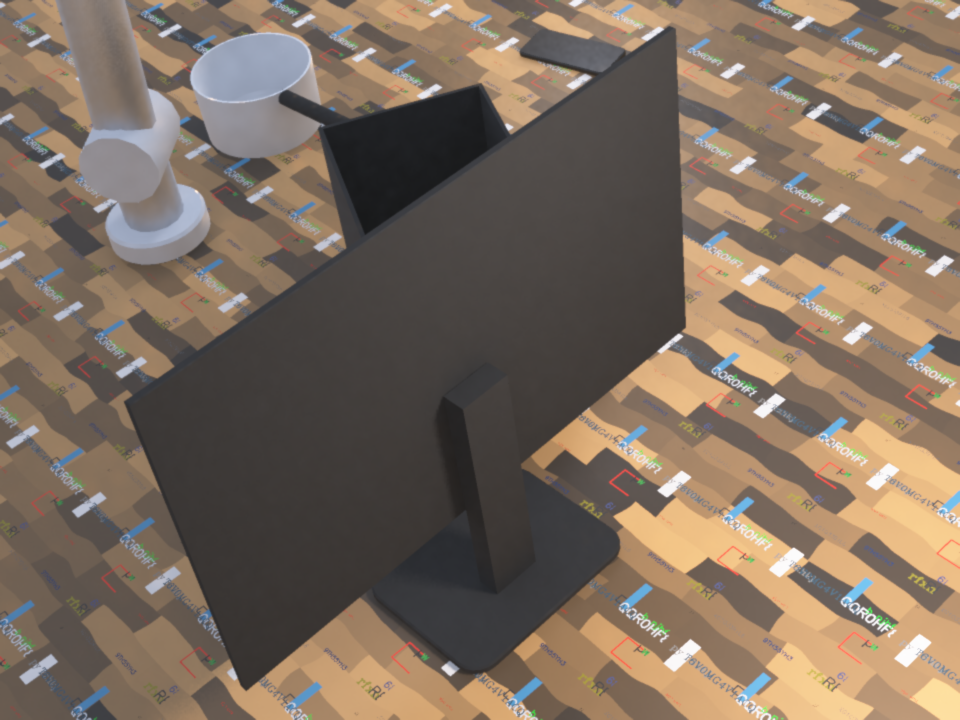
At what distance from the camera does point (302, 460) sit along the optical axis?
48.83 inches

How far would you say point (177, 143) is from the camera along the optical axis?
2.151 metres

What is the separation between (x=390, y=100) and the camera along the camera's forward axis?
216.4 cm

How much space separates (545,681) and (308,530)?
0.306 meters

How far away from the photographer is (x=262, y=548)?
1.256 m

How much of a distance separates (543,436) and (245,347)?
0.435 m

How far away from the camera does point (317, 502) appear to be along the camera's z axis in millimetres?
1280

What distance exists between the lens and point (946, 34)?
2.115 m

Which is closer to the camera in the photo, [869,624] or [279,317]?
[279,317]

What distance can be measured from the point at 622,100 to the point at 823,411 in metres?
0.493

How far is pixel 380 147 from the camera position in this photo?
179.3 centimetres

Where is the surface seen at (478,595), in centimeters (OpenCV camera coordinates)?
(-0.2, 23.5, 151.2)

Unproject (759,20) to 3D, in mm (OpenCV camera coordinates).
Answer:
(406, -493, 2196)

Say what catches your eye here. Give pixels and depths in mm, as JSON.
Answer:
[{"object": "pot", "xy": [257, 78], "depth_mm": 2201}, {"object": "monitor", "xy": [433, 391], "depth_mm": 1325}]

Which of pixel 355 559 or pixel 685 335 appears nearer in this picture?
pixel 355 559

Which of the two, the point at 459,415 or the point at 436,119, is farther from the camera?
the point at 436,119

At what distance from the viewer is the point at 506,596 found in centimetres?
150.7

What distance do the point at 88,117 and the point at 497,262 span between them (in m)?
1.127
